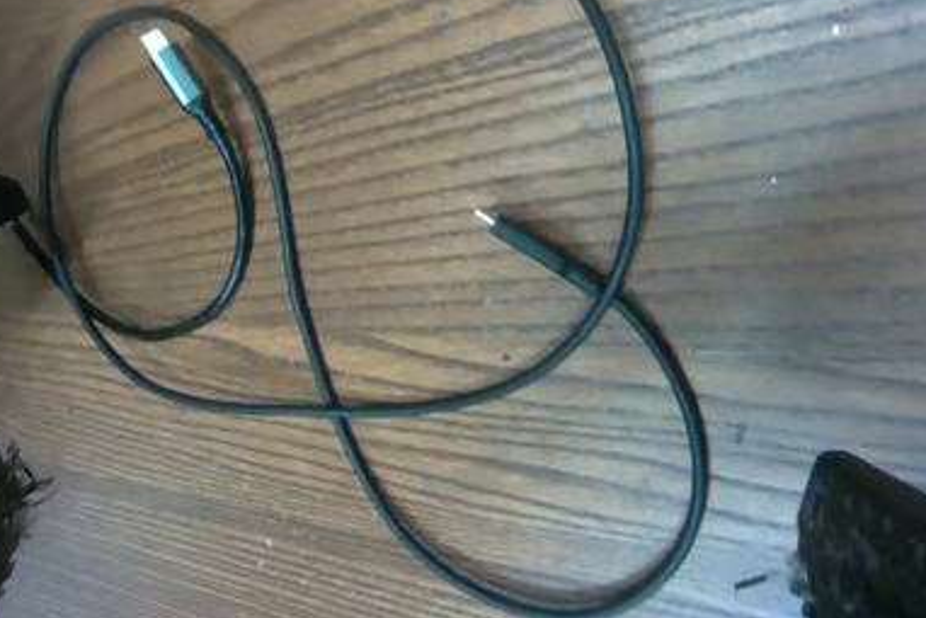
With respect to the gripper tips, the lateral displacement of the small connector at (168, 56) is ten centimetres to the left.
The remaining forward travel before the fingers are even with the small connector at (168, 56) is twenty-one centimetres.
